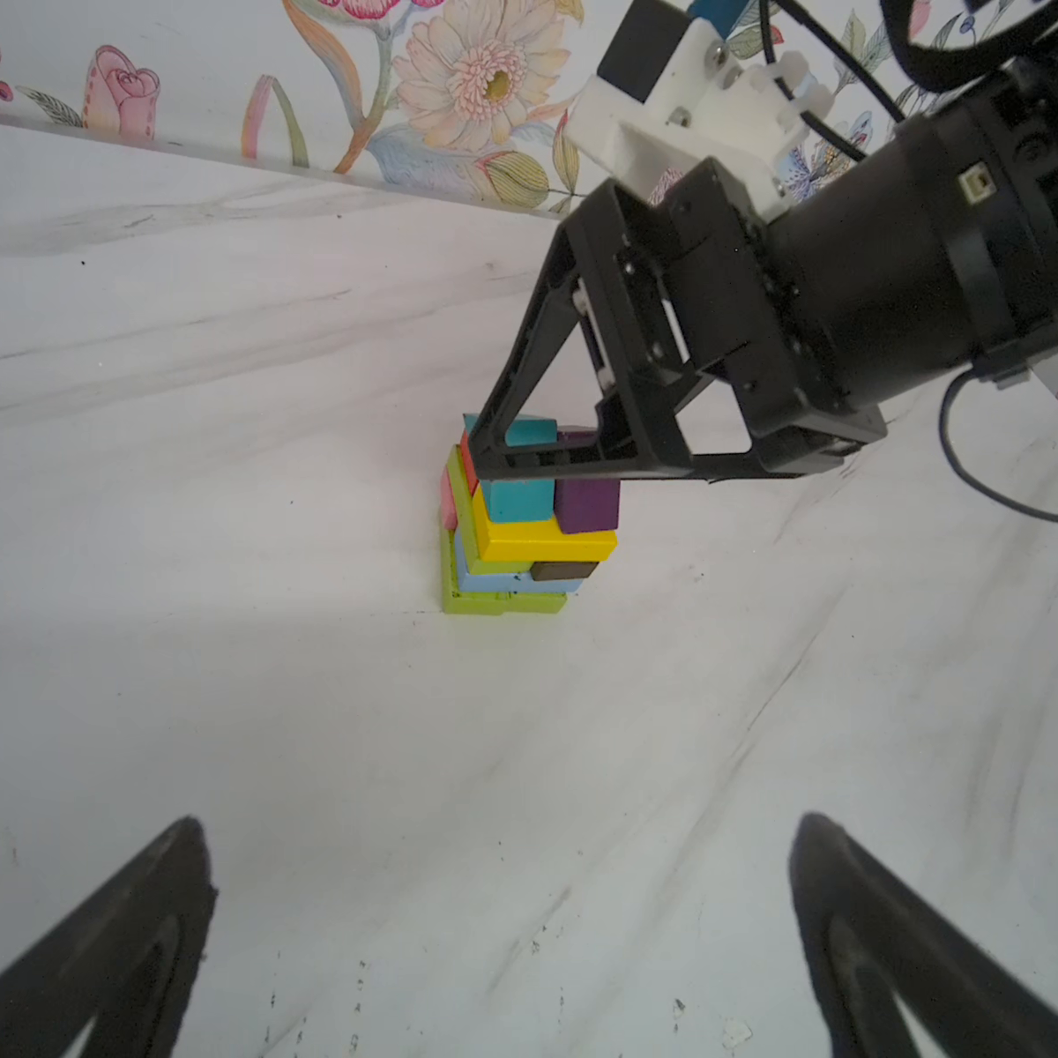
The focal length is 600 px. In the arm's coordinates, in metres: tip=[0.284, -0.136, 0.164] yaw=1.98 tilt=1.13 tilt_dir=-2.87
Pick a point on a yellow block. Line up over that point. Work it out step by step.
Yellow block: at (545, 540)
Where the gripper would land: (380, 937)
Gap right in the picture ≈ 0.048 m
Gap up in the picture ≈ 0.129 m
Picture right, in the arm's axes = (cos(yaw), sin(yaw)) = (cos(1.98), sin(1.98)) = (-0.398, 0.917)
Picture up, in the arm's axes = (-sin(yaw), cos(yaw)) = (-0.917, -0.398)
Move = gap right * picture right + gap up * picture up = 0.048 * (-0.398, 0.917) + 0.129 * (-0.917, -0.398) = (-0.137, -0.007) m
Goal = tip + move = (0.284, -0.136) + (-0.137, -0.007) = (0.147, -0.143) m
Length of the move = sqrt((-0.137)^2 + (-0.007)^2) = 0.137 m
Lined up already (within 0.02 m)? 0.137 >= 0.02, so no
